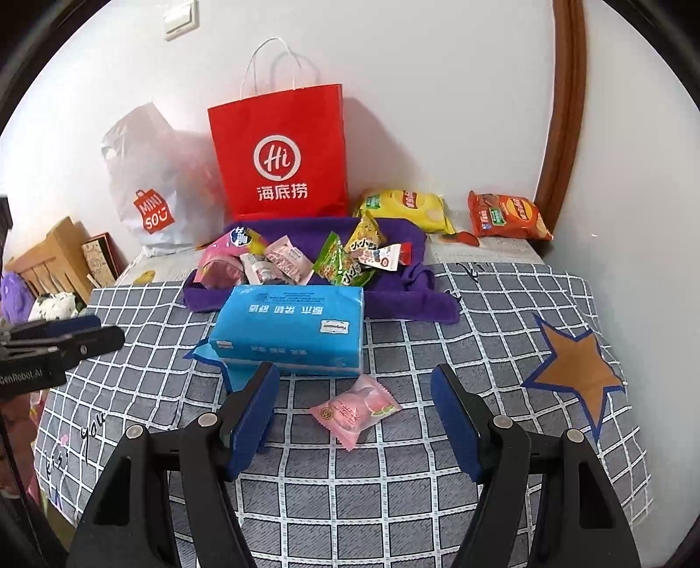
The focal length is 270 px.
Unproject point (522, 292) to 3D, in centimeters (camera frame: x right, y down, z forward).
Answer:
(25.6, -0.7, 35.7)

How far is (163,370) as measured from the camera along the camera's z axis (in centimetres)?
27.1

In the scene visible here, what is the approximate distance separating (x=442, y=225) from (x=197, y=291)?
1.396 ft

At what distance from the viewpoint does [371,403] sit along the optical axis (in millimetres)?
234

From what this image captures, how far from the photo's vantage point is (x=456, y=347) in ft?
0.97

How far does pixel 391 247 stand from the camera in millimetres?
357

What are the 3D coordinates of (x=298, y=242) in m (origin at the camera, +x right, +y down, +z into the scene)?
(-0.101, -0.098, 0.465)

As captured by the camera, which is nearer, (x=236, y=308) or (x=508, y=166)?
(x=236, y=308)

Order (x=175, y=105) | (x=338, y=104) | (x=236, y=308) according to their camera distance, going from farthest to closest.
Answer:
1. (x=175, y=105)
2. (x=338, y=104)
3. (x=236, y=308)

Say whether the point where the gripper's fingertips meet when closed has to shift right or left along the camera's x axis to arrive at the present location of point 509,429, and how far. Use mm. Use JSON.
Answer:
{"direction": "right", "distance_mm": 47}

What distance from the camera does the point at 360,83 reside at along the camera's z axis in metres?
0.39

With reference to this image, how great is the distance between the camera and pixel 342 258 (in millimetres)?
341

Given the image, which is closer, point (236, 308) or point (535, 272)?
point (236, 308)

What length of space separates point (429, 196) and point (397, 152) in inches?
4.46

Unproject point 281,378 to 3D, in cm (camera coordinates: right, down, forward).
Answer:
(-7.9, 8.6, 27.3)

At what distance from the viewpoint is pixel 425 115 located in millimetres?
428

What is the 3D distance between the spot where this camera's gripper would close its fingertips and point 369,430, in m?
0.14

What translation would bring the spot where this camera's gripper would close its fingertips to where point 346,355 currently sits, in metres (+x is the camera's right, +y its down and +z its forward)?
(-0.009, 0.016, 0.110)

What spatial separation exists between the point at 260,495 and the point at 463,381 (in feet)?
0.75

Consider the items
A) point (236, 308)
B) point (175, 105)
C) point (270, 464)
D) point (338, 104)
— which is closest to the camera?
point (270, 464)

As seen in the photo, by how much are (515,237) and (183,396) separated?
0.64m

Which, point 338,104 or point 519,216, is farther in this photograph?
point 519,216

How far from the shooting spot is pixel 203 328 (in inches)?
12.69

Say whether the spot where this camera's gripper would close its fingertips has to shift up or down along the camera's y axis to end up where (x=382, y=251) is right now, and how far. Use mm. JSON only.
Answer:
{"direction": "up", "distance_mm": 99}

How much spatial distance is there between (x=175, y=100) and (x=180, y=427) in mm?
615

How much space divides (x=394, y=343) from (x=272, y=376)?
8.59 inches

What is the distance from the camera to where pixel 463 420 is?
0.08 m
